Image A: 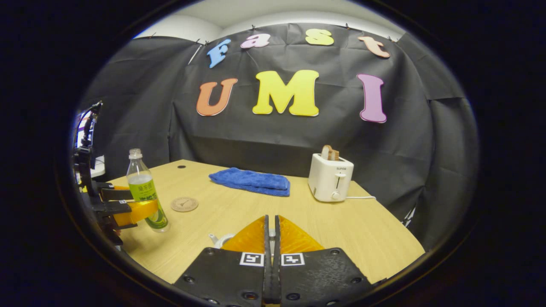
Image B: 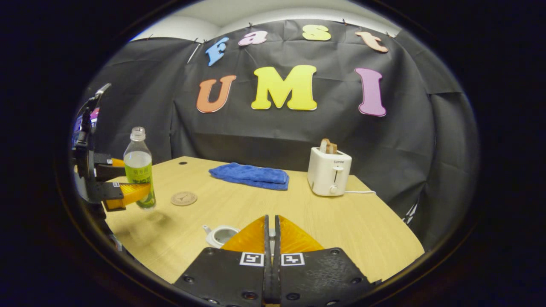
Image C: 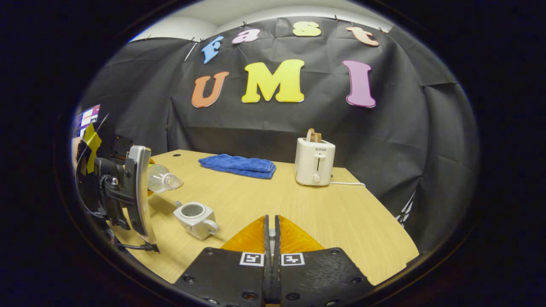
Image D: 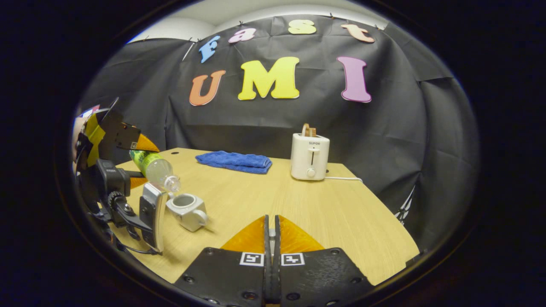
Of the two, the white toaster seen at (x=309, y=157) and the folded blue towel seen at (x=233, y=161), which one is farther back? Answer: the folded blue towel
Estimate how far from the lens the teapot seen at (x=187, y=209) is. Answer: 0.171 metres
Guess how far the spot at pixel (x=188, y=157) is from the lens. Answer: 0.660 metres
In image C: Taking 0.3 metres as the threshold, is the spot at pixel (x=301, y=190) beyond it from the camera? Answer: yes
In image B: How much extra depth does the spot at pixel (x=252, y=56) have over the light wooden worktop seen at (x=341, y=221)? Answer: 0.329 metres
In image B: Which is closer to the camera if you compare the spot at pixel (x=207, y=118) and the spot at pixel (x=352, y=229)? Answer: the spot at pixel (x=352, y=229)
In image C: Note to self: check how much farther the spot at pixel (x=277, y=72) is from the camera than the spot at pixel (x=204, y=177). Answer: 0.134 metres
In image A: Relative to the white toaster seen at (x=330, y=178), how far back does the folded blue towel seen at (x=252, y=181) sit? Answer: 0.134 metres
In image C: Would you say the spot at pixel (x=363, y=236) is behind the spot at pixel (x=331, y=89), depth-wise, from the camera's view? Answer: no
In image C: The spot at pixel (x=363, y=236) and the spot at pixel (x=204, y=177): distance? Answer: 0.538 metres
